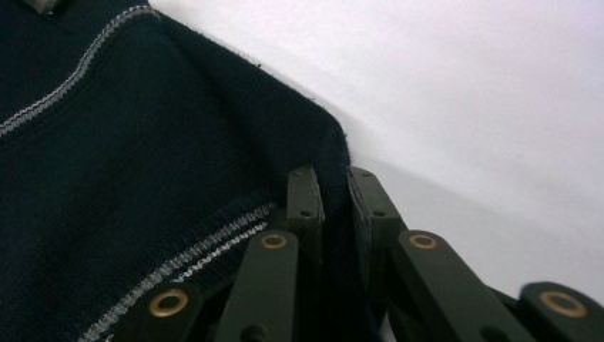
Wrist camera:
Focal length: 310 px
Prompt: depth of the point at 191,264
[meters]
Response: 0.086 m.

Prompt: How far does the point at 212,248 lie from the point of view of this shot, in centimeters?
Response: 8.7 cm.

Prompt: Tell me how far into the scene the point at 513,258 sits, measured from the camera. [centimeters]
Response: 11.5 cm.

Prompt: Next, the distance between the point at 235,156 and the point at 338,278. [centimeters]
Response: 5.1 cm.

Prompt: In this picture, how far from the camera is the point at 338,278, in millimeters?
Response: 85 mm.

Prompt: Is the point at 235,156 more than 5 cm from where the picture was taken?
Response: Yes.

